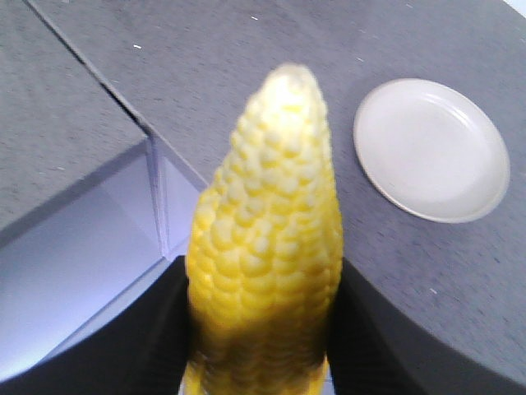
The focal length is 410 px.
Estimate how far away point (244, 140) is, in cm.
8.6
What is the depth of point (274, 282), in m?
0.089
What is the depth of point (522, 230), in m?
0.506
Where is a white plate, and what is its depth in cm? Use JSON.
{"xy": [431, 151], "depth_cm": 52.8}
